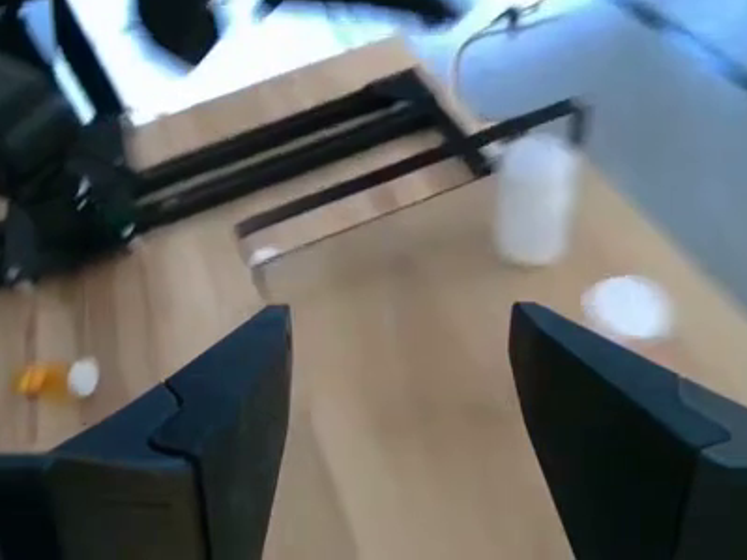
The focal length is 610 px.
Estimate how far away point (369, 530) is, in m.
0.233
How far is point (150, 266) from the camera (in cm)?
54.8
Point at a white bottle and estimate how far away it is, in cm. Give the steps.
Location: (538, 165)
Edge pixels: (498, 196), (574, 203)
Size in pixels = sqrt((574 - 498)^2 + (203 - 196)^2) = 76 px
True size ≈ 3.6 cm
Depth = focal length * true size / size in pixels = 610 * 3.6 / 76 = 28.9 cm
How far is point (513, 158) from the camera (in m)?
0.276
